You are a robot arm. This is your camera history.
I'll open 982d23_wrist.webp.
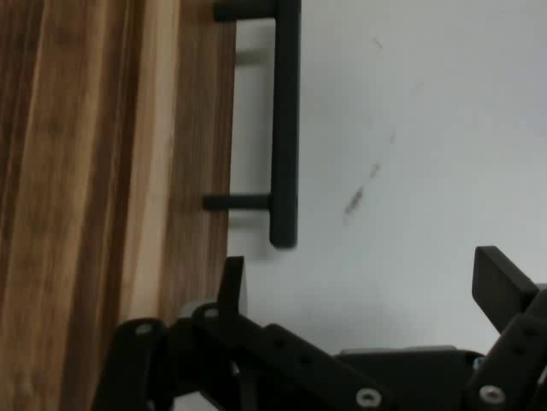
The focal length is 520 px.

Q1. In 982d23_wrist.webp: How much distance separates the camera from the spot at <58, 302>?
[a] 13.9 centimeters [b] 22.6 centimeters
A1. [b]

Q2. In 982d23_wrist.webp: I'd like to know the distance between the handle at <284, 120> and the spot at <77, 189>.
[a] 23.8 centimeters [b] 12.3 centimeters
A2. [b]

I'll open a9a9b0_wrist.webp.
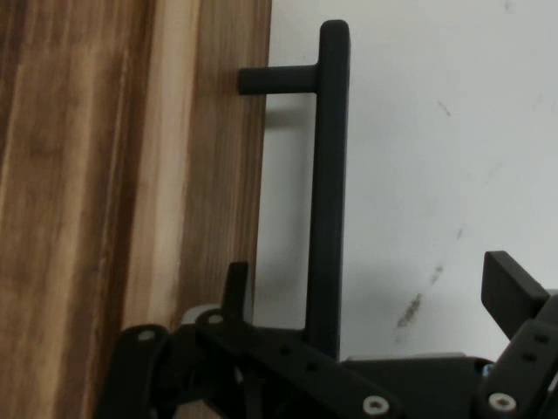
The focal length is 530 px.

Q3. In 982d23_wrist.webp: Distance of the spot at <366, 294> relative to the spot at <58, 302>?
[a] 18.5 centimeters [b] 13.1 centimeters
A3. [a]

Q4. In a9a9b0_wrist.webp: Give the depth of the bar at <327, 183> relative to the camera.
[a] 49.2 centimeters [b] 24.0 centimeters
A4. [b]

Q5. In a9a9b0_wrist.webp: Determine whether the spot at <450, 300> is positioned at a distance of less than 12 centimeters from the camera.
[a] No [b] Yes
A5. [a]

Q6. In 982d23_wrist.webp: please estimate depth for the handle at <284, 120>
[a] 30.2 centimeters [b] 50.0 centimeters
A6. [a]

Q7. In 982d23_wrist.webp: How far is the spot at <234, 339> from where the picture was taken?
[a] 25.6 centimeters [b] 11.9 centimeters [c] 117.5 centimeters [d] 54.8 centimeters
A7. [b]

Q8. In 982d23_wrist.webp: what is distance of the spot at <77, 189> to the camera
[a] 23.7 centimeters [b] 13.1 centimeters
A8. [a]

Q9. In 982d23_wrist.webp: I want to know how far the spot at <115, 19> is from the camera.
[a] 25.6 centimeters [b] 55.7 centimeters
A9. [a]

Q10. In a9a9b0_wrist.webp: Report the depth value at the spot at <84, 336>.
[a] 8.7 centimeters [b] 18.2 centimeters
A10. [b]

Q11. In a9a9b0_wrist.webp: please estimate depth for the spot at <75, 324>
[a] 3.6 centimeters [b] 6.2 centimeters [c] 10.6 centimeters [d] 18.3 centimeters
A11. [d]

